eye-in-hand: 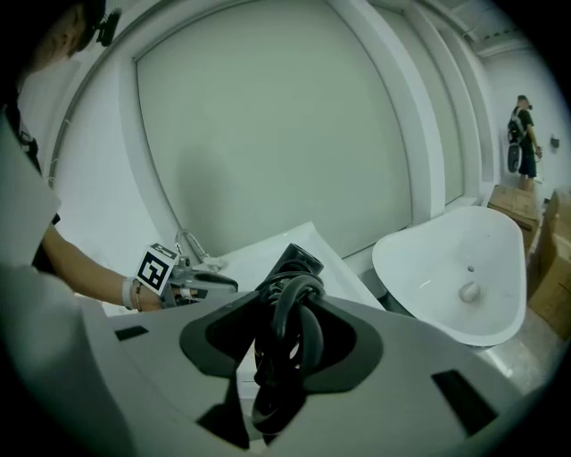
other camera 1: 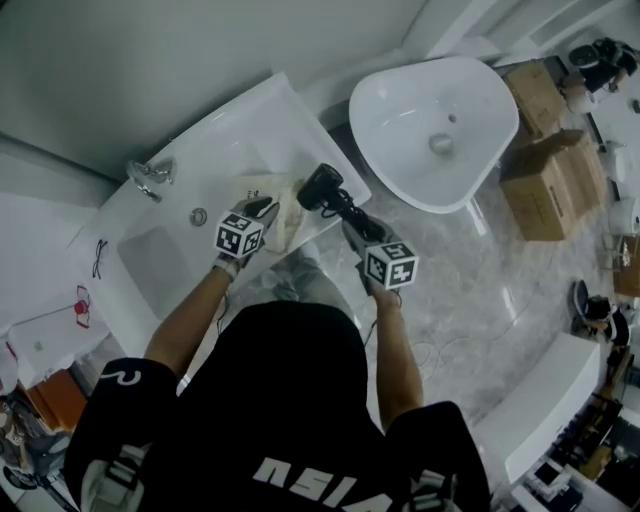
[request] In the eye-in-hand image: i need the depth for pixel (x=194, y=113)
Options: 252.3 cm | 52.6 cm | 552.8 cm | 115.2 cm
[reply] 52.6 cm
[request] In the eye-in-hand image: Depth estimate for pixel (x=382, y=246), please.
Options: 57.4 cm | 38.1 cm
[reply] 57.4 cm
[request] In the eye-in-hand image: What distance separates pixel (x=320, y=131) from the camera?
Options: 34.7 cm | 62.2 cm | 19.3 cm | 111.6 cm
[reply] 62.2 cm
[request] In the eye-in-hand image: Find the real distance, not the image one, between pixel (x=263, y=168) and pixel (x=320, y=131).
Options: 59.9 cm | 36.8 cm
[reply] 36.8 cm
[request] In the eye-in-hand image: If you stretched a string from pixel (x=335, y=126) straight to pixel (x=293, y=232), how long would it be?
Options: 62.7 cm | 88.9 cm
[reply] 62.7 cm
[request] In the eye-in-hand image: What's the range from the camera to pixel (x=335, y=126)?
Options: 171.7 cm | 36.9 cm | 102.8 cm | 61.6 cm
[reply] 61.6 cm
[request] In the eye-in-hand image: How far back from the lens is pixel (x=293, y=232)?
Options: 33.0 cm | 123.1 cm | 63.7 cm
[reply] 63.7 cm
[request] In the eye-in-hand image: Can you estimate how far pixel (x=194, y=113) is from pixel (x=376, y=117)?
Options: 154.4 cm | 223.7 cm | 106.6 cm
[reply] 106.6 cm
